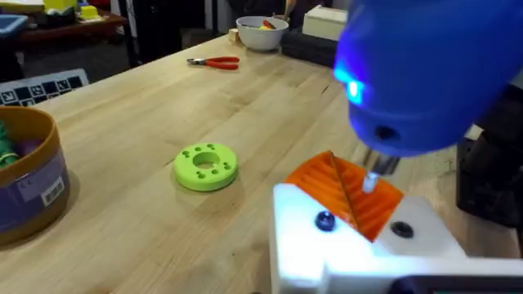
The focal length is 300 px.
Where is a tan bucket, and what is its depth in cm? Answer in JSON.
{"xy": [24, 180], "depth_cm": 28.4}
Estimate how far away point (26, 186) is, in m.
0.29
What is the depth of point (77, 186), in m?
0.39
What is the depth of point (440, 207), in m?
0.41
